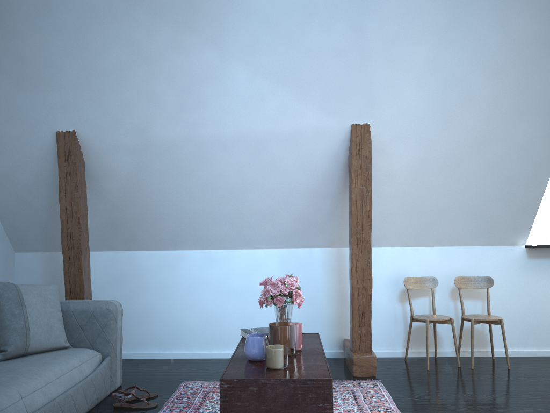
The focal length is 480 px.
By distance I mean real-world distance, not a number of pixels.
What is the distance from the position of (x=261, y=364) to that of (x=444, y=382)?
1944 millimetres

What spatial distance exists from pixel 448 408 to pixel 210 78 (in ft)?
8.60

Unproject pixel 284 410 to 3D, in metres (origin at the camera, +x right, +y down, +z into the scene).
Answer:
(0.04, 0.76, 1.78)

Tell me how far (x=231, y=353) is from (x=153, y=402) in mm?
1250

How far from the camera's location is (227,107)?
11.4ft

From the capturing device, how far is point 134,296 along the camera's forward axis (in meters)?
4.27

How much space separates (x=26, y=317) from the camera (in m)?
2.89

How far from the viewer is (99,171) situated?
3.80m

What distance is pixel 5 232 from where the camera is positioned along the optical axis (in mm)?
4192

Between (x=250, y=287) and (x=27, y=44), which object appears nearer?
(x=27, y=44)

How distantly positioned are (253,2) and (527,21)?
1767 millimetres

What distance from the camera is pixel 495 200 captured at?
12.8ft

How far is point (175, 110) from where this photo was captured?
3.48 m

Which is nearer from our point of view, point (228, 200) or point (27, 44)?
point (27, 44)

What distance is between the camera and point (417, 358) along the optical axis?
407 centimetres

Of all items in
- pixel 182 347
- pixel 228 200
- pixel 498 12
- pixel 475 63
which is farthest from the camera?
pixel 182 347

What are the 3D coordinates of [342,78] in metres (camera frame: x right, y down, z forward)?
(0.47, -0.89, 3.32)

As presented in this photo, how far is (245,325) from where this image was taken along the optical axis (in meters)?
4.21

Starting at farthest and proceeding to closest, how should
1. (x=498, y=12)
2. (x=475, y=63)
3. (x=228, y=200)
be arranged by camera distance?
(x=228, y=200) → (x=475, y=63) → (x=498, y=12)

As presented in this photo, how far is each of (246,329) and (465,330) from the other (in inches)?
94.2

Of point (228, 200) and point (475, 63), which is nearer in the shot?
point (475, 63)

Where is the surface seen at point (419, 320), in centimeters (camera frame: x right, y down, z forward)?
(120, 95, 396)

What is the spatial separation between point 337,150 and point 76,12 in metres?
2.03
